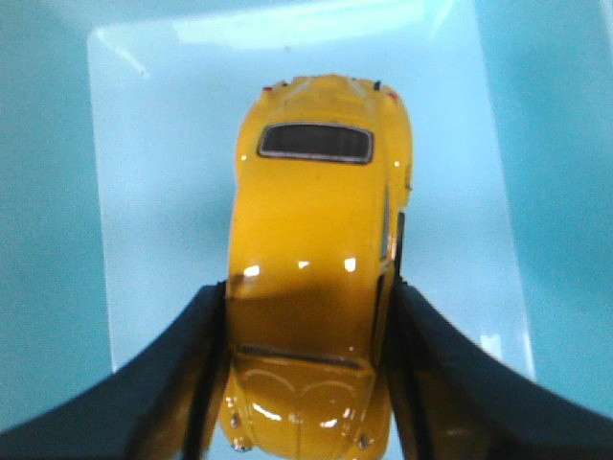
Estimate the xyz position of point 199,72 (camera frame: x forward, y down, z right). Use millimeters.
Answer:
(275, -80, -63)

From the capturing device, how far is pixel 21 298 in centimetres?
19.9

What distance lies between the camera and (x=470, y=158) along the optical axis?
26.1 cm

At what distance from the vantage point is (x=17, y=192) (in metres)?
0.204

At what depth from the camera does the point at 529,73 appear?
7.94 inches

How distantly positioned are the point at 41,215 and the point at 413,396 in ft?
0.633

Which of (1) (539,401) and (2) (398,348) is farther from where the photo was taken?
(2) (398,348)

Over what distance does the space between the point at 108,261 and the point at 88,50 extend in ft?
0.395

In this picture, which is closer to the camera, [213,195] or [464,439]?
[464,439]

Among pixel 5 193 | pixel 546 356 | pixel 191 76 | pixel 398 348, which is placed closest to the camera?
pixel 398 348

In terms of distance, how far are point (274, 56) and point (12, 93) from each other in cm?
13.4

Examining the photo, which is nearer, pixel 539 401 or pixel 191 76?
pixel 539 401

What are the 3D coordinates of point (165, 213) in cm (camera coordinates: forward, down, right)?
(26.8, 0.3, -8.1)

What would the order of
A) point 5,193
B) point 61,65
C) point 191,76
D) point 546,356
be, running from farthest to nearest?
1. point 191,76
2. point 61,65
3. point 546,356
4. point 5,193

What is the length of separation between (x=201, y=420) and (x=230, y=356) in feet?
0.063

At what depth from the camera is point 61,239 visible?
0.231 metres

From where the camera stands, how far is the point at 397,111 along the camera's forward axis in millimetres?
121

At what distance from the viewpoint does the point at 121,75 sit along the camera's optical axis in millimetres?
278

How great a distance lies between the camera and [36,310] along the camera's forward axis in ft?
0.682

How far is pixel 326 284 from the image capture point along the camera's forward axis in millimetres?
102

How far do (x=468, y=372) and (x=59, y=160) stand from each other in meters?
0.225

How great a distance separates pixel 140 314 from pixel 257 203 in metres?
0.188

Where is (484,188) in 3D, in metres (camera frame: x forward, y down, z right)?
(0.259, -0.011, 0.097)
